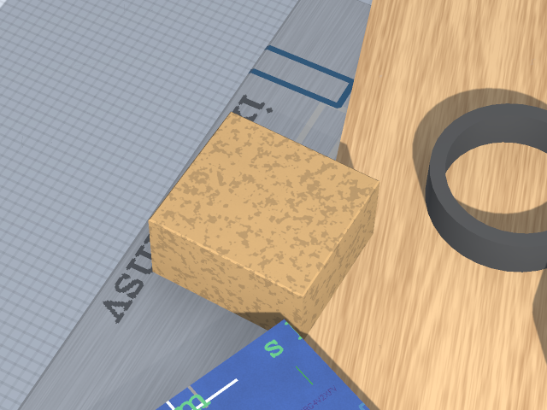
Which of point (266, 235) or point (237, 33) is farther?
point (237, 33)

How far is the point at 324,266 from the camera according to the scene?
74.9 cm

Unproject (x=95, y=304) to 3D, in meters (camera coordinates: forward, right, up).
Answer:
(0.791, -0.091, -0.051)

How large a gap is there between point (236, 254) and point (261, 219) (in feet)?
0.079

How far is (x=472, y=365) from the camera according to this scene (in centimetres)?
77.3

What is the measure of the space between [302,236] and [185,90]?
967 mm

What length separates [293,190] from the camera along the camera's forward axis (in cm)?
77.1

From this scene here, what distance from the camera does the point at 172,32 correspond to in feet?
5.752

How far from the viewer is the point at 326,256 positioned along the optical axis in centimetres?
75.0

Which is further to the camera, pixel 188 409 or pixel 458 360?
pixel 458 360

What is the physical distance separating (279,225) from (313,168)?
0.126 feet

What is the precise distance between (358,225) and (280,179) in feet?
0.148

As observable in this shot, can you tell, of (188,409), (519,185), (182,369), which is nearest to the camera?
(188,409)

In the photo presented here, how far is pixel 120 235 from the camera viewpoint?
159.7 cm

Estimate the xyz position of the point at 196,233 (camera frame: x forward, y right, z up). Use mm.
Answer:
(756, -38, -14)

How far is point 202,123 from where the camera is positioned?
66.17 inches

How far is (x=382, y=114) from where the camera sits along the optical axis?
0.862m
